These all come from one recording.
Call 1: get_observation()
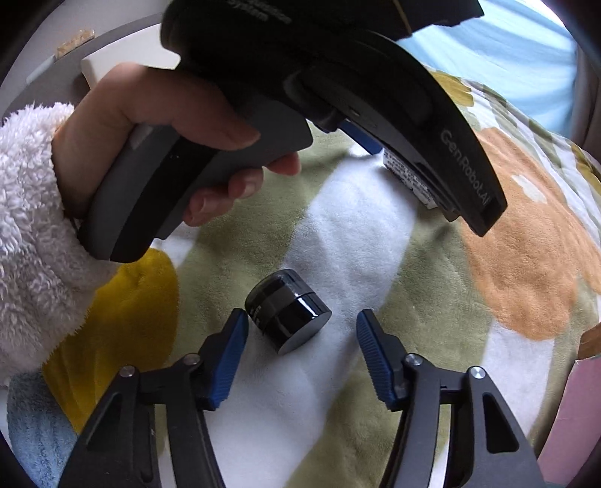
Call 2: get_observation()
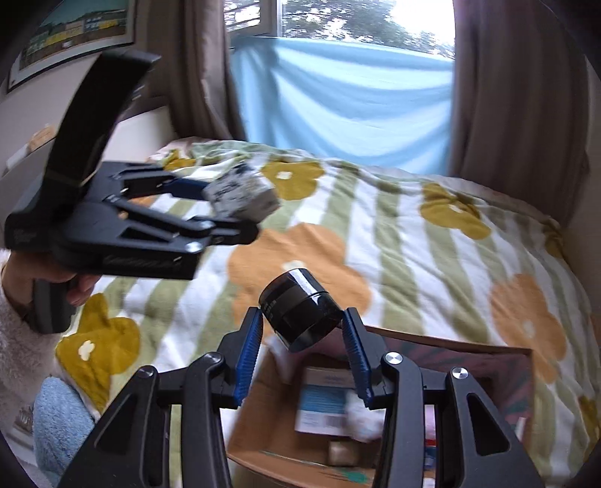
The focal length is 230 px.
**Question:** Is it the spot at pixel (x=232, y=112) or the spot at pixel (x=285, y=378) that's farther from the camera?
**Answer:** spot at pixel (x=232, y=112)

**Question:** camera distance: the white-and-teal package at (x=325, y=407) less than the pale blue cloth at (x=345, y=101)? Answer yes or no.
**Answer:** yes

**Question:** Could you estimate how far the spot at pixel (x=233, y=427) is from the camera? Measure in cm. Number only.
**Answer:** 16.3

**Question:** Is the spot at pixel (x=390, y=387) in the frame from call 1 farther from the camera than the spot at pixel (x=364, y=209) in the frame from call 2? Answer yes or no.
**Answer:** no

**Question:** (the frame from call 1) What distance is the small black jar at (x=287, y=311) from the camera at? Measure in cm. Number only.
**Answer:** 10.3

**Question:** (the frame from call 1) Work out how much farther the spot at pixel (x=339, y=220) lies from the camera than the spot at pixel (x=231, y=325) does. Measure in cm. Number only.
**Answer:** 4.1

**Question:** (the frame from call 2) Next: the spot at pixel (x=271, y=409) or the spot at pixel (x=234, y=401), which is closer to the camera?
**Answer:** spot at pixel (x=234, y=401)

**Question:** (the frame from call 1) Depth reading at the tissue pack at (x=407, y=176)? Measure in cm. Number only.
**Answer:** 14.8

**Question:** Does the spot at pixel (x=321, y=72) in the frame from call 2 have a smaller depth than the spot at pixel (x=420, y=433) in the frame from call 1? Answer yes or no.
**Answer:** no

